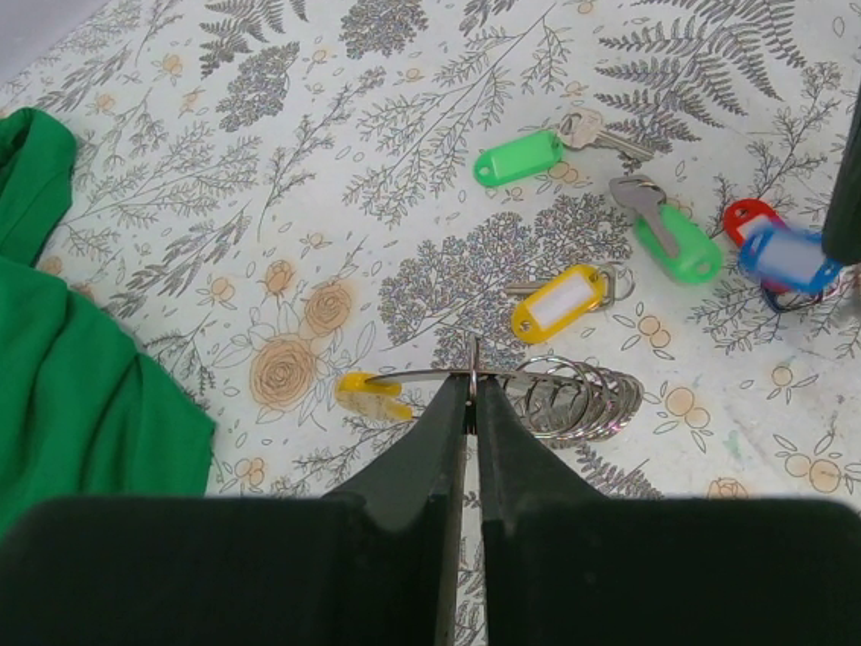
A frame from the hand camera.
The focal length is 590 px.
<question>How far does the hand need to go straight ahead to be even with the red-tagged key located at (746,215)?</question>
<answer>12.8 centimetres</answer>
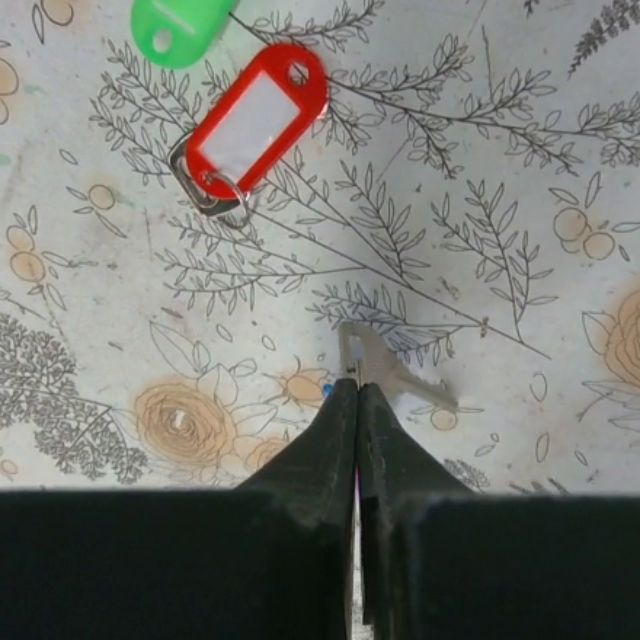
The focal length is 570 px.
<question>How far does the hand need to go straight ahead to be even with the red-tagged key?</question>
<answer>6.0 centimetres</answer>
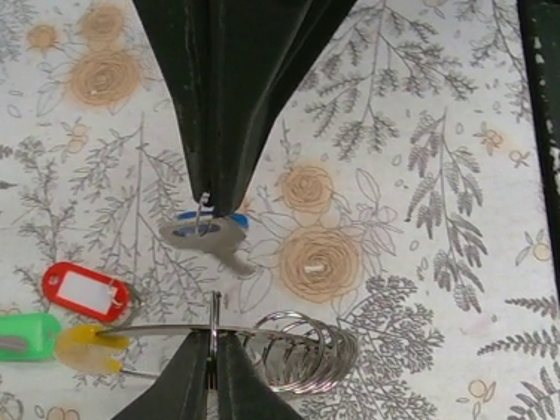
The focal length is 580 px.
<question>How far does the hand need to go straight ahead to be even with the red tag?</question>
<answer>9.6 centimetres</answer>
